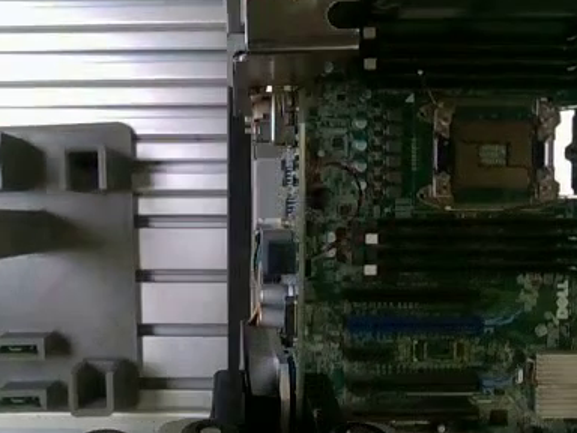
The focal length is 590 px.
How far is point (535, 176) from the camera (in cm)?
39.7
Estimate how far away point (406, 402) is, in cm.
40.6
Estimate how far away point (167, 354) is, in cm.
43.2
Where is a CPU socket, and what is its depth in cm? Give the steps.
Location: (492, 161)
Edge pixels: (433, 154), (547, 154)
Size in the image = 547 − 433 = 114 px
Actual size ≈ 7.6 cm
Distance = focal length × actual size / size in the image = 590 × 7.6 / 114 = 39.3 cm
